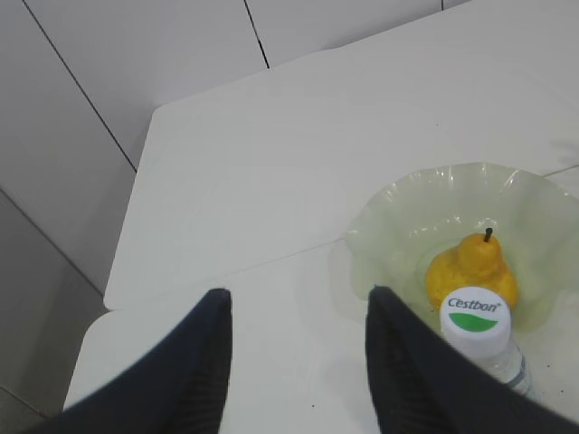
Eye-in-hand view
How far in the gripper's pointing direction does the bottle cap lie beyond the fingertips? Give it in mm. Format: JSON
Answer:
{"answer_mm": 81}
Would you say the bottle cap is left or right of the gripper? Format: JSON
Answer:
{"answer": "right"}
